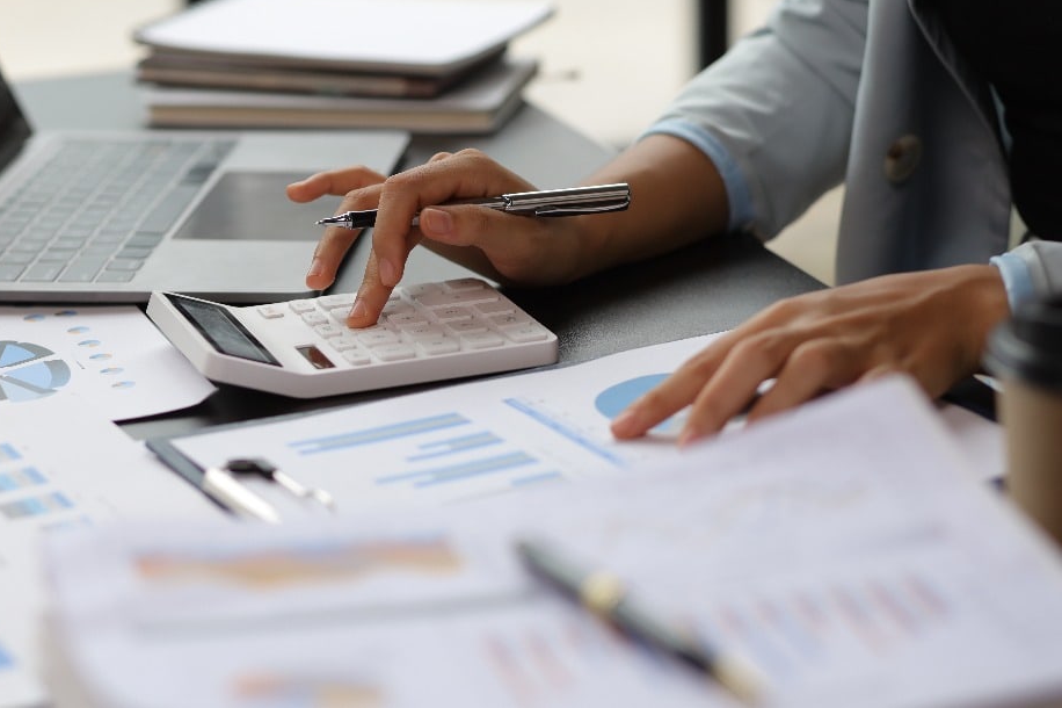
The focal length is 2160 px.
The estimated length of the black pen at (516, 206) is 13.5 cm.
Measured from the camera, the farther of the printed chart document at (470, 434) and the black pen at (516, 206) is the black pen.
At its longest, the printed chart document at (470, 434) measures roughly 29.7 cm.
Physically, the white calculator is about 15.2 cm in length.
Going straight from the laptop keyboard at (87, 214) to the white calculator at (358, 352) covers 23.5 cm.
